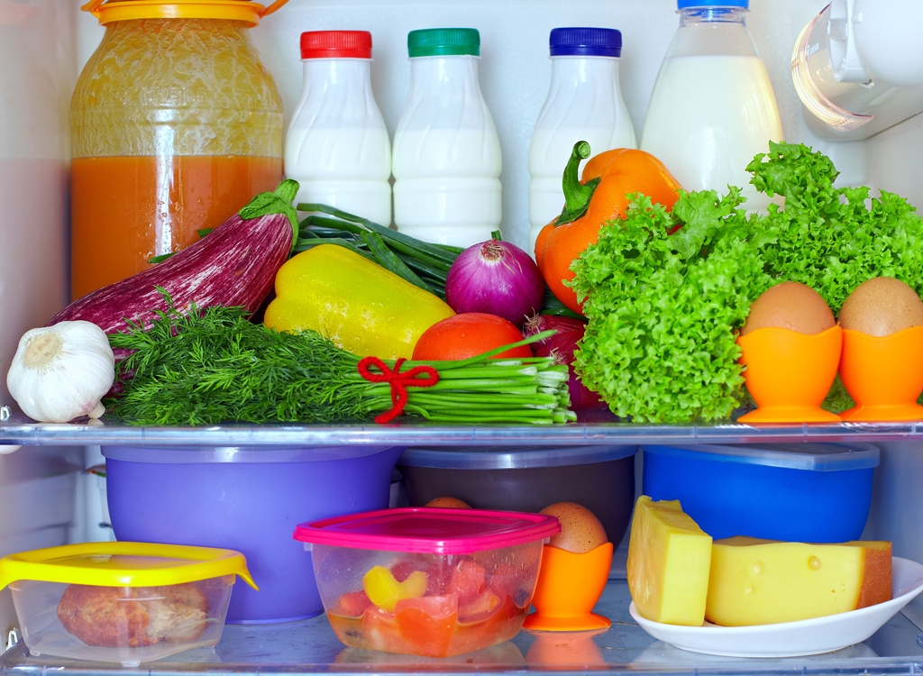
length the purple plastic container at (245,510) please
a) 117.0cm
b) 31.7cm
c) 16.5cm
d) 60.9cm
c

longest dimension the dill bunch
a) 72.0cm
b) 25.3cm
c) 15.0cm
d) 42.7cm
b

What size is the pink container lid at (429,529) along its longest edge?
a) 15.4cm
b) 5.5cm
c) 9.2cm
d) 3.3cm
a

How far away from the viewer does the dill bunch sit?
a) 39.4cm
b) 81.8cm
b

